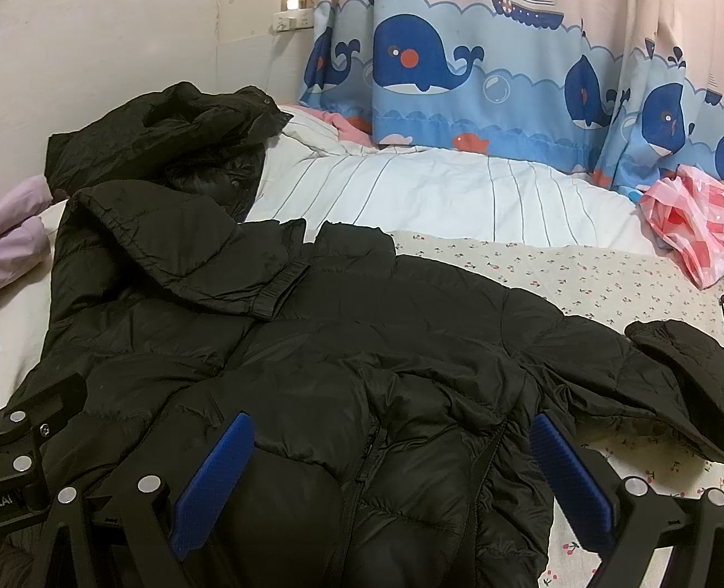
Input: How far back from the lens is the flowered sheet near (556, 273) (centimetres)? Answer in JSON.
Output: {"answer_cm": 45}
Input: How far do you reckon the flowered sheet near (556, 273) is from the spot at pixel (355, 564) (centimetres)? Answer in JSON.
Output: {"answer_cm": 46}
Input: Tell me the distance between the spot at pixel (603, 484) and the spot at pixel (405, 284). Use centimetres. Answer in JSON.
Output: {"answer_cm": 33}
